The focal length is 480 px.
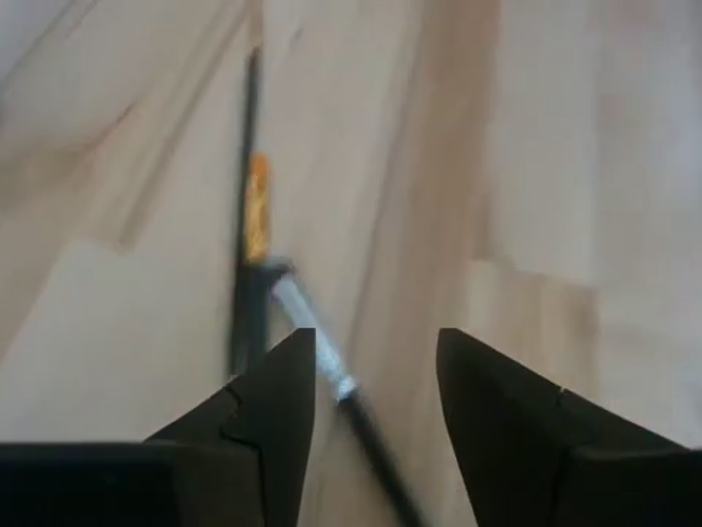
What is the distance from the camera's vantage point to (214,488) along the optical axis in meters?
0.039

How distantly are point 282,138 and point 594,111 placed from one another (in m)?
0.135

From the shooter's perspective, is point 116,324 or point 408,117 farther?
point 408,117

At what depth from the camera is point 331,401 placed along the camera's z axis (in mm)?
139

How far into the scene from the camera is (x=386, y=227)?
16.8 centimetres

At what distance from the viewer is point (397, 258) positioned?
16.3cm

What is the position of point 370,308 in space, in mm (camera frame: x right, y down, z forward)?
(6, 14, 154)

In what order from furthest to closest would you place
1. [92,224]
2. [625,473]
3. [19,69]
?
[19,69]
[92,224]
[625,473]

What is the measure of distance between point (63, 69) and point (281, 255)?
11.8cm

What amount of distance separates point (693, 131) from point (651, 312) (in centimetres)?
9.7

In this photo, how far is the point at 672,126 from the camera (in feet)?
0.681

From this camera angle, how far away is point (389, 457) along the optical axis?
13.2 cm

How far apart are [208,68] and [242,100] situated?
22mm

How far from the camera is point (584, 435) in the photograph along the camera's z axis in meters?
0.062

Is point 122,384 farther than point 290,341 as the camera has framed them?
Yes

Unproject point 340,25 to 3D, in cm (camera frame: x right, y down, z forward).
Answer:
(-0.5, -10.6, 21.1)

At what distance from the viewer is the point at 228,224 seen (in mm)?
161

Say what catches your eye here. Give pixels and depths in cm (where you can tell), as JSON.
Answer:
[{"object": "silver ferrule", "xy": [328, 356], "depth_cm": 14.4}, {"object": "orange band", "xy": [255, 191]}]
